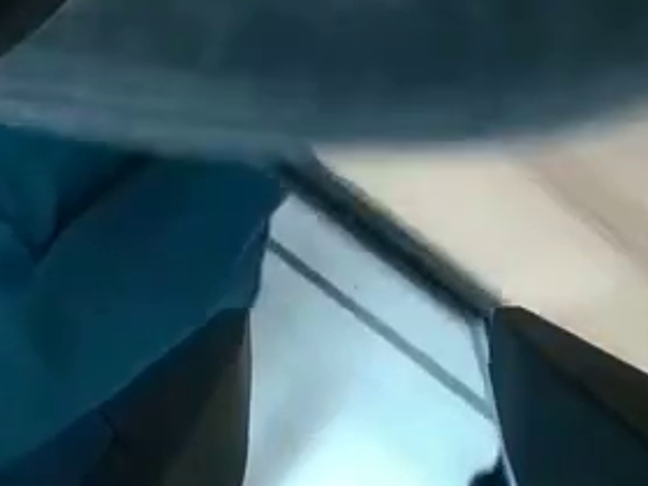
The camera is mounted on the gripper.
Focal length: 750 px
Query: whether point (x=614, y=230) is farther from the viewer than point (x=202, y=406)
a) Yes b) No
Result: a
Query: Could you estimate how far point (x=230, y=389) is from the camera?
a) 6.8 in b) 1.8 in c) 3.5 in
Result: c
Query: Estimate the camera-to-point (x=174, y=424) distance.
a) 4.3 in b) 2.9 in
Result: b
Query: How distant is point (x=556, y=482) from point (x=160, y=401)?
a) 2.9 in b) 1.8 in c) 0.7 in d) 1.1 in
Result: b
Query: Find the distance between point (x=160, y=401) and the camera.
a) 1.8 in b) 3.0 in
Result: b
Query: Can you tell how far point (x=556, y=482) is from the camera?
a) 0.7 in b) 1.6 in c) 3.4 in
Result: c
